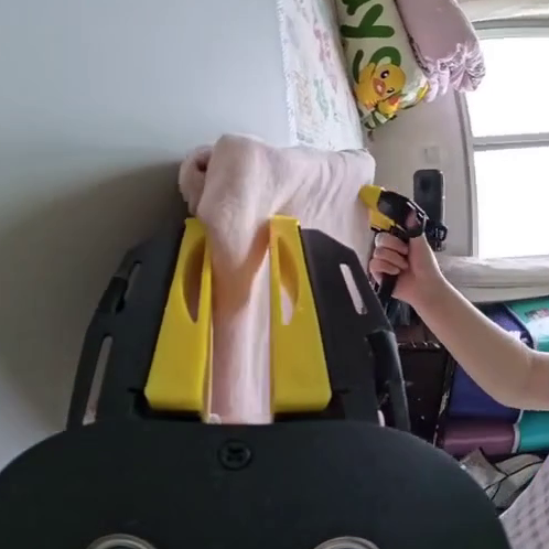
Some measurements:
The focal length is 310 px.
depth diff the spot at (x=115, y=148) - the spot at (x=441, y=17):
-0.670 m
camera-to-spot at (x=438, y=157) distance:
1.539 m
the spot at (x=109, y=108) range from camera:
0.127 m
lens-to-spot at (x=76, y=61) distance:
0.103 m
